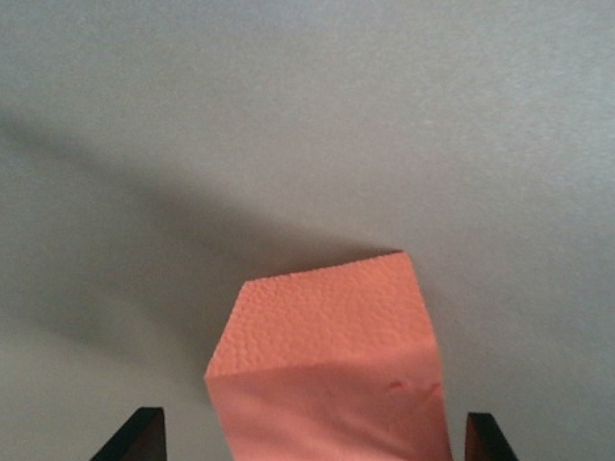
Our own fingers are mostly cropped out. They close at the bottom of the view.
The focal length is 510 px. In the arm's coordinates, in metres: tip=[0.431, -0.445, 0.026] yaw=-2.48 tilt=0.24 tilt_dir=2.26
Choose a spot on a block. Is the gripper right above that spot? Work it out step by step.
Block: at (325, 386)
Spot straight below the gripper: (316, 441)
Offset right in the picture ≈ 0.005 m
Offset up in the picture ≈ 0.039 m
Picture right, in the arm's axes = (cos(yaw), sin(yaw)) = (cos(-2.48), sin(-2.48)) = (-0.789, -0.614)
Picture up, in the arm's axes = (-sin(yaw), cos(yaw)) = (0.614, -0.789)
Move = offset right × picture right + offset up × picture up = 0.005 × (-0.789, -0.614) + 0.039 × (0.614, -0.789) = (0.020, -0.034) m
Target = tip + move = (0.431, -0.445) + (0.020, -0.034) = (0.451, -0.479) m
Length of the move = √(0.020² + (-0.034)²) = 0.039 m
Lined up (within 0.02 m)? 0.039 ≥ 0.02, so no
